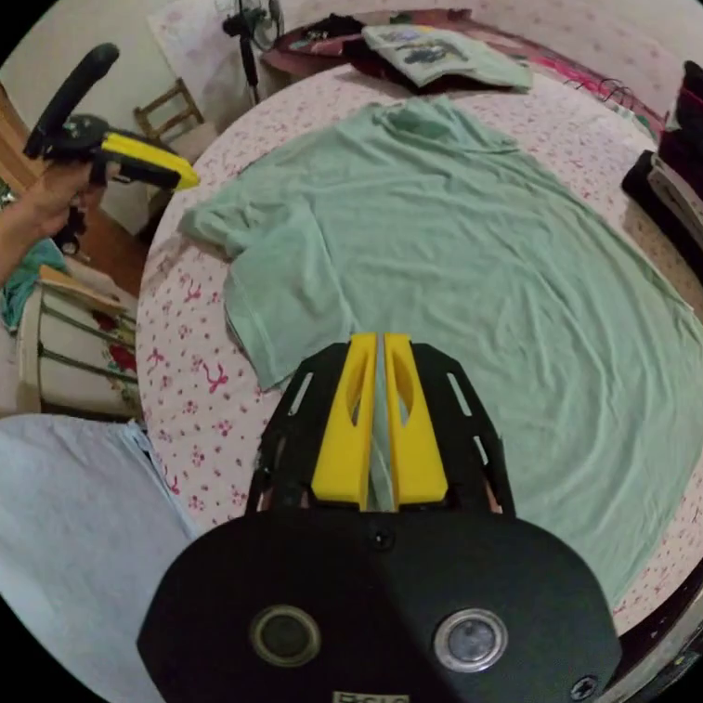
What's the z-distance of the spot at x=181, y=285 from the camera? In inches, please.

about 11.3 inches

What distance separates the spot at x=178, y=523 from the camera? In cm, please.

about 19.4 centimetres

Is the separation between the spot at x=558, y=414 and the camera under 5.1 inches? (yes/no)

no

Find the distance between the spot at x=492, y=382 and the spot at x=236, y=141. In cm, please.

about 57.3 centimetres

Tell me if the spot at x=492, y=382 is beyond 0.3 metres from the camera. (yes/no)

no

